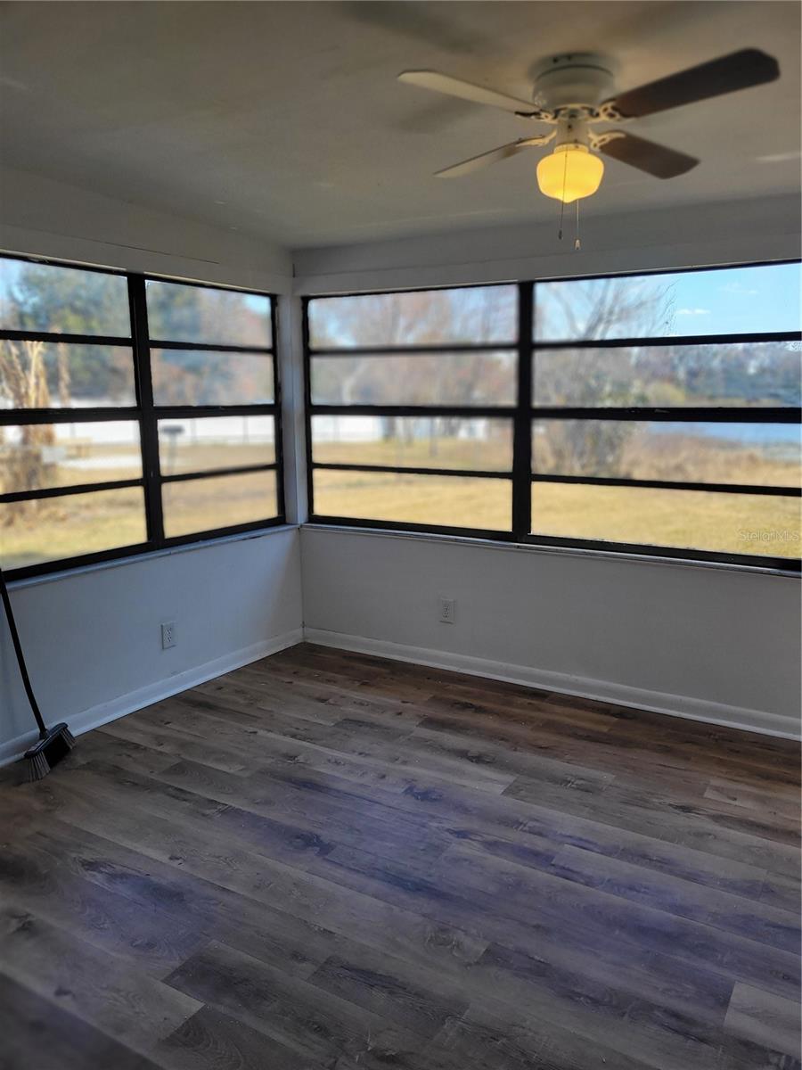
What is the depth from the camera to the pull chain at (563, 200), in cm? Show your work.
Edge pixels: (564, 167), (561, 240)
Physical size across the line of sight ~ 18.3 cm
Apparent size = sqrt((564 - 561)**2 + (240 - 167)**2) = 73 px
Focal length ~ 800 px
Distance from the camera = focal length * physical size / apparent size = 800 * 18.3 / 73 = 200.5 cm
